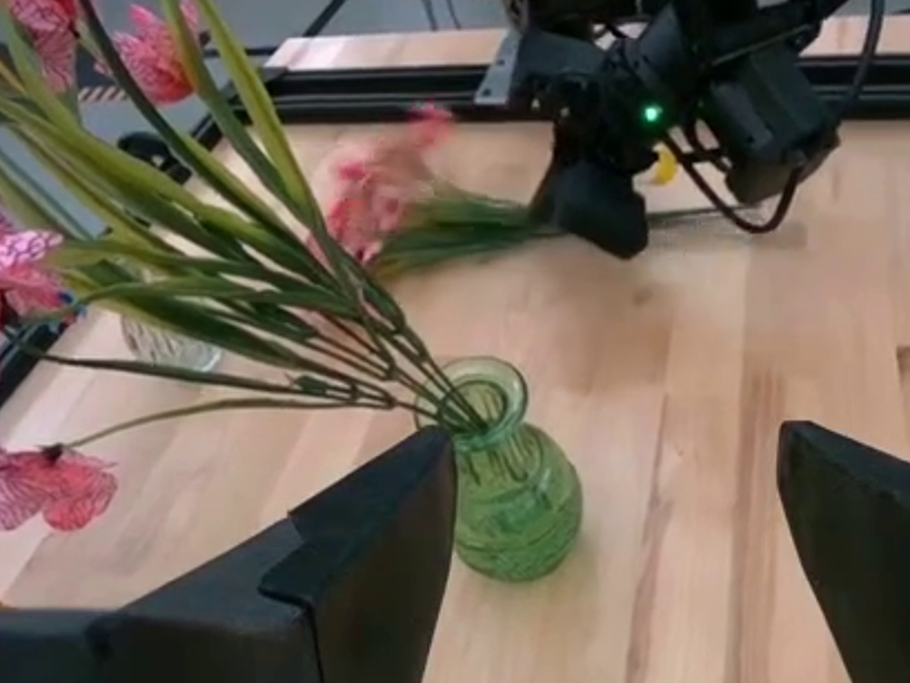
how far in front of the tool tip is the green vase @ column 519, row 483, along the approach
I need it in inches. approx. 7.8 inches
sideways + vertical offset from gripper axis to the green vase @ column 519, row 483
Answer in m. 0.024 metres left, 0.123 metres down
